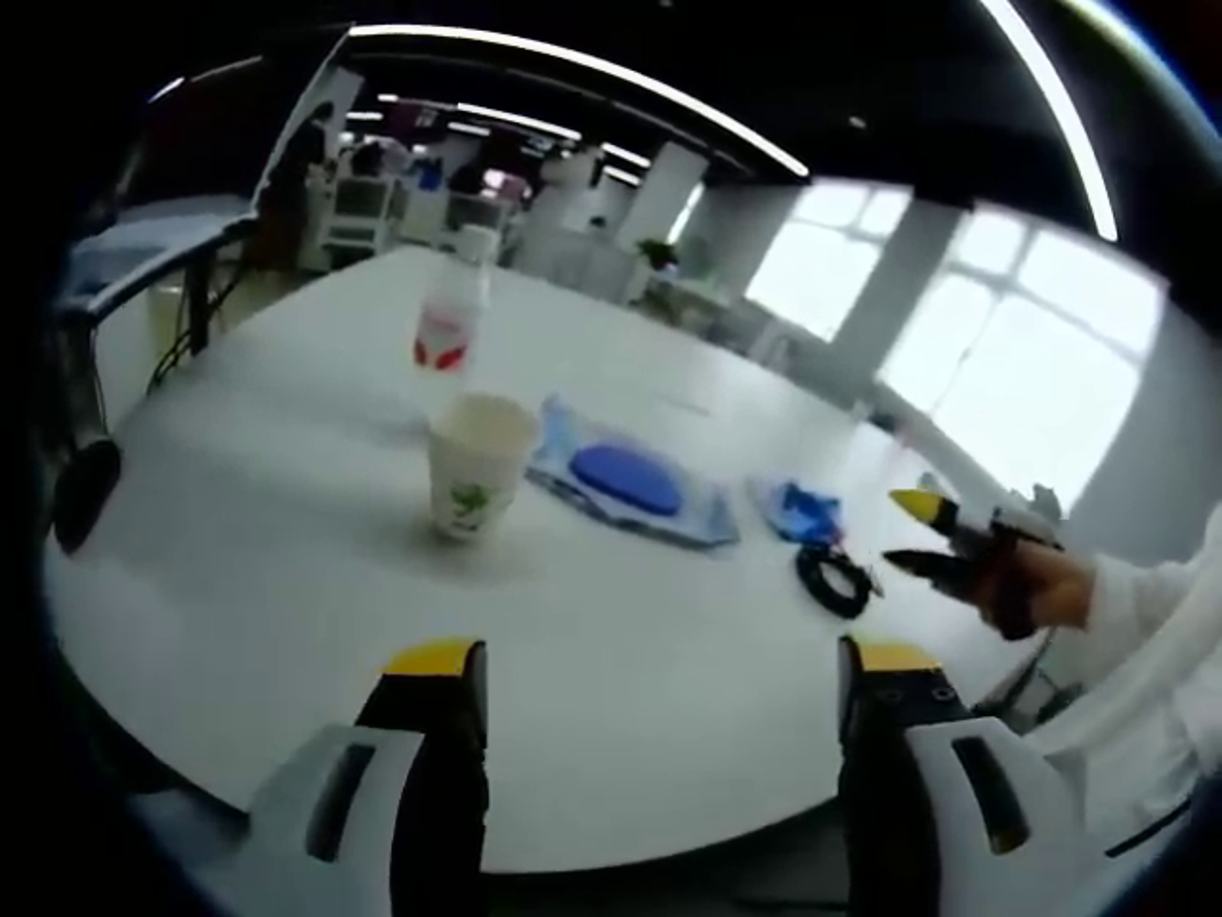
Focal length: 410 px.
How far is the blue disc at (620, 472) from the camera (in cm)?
38.8
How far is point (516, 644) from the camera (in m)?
0.208
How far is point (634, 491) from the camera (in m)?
0.364
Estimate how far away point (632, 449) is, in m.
0.422
